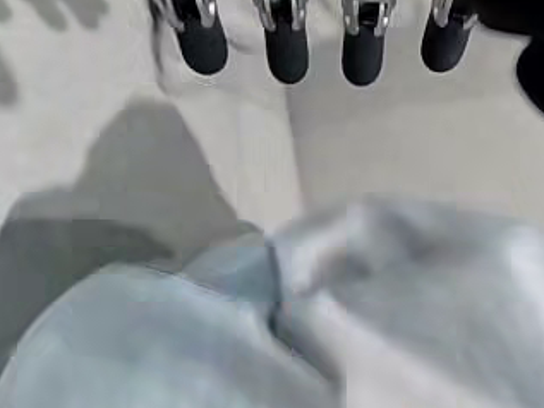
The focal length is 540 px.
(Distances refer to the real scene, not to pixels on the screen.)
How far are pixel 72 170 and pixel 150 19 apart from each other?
9.5cm

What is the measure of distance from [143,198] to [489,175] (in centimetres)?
38.2

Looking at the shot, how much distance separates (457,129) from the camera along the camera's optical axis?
53.7cm

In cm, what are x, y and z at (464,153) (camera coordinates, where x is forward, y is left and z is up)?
(54.5, -20.4, 5.4)

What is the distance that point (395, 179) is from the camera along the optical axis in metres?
0.574

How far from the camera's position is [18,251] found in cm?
27.0

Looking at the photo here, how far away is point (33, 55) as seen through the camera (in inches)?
10.42

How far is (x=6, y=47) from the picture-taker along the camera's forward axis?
25.6 centimetres

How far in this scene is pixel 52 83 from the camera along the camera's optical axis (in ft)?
0.893

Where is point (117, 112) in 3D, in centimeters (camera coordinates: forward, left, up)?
(30.0, 8.0, 4.9)

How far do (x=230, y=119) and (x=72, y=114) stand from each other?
115 millimetres

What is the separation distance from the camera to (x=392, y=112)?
1.803 ft

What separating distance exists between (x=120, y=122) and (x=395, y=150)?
336mm

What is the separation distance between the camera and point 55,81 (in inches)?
10.77

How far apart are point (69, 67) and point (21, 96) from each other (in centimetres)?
2.8

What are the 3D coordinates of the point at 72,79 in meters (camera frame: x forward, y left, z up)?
(0.281, 0.095, 0.061)

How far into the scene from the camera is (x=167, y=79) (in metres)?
0.325
